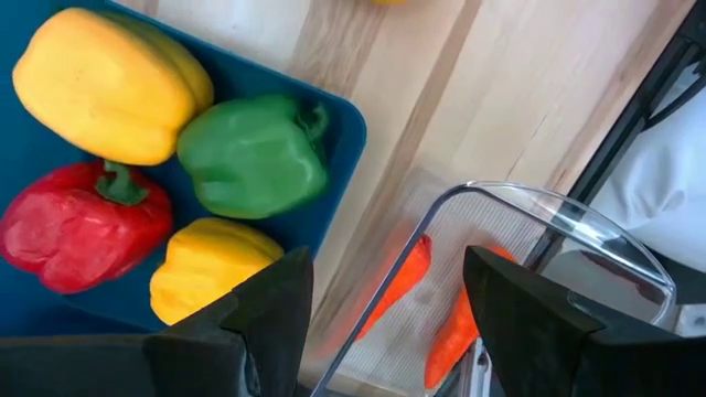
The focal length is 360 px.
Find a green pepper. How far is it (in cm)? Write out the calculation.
Pixel: (254, 154)
Edges: (177, 156), (321, 156)
Size in the image = 321 − 177 = 144 px
Real size ≈ 8.0 cm
Depth = focal length × real size ÷ size in the image = 360 × 8.0 ÷ 144 = 20.0 cm
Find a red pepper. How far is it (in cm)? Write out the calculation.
Pixel: (77, 225)
Edges: (49, 175), (120, 276)
Size in the image = √((120 − 49)² + (276 − 175)²) = 123 px
Real size ≈ 7.1 cm
Depth = focal length × real size ÷ size in the image = 360 × 7.1 ÷ 123 = 20.8 cm
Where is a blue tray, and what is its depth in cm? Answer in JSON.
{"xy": [342, 121], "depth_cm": 21.8}
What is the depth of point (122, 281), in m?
0.29
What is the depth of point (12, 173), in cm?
20.6
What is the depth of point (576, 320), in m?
0.06
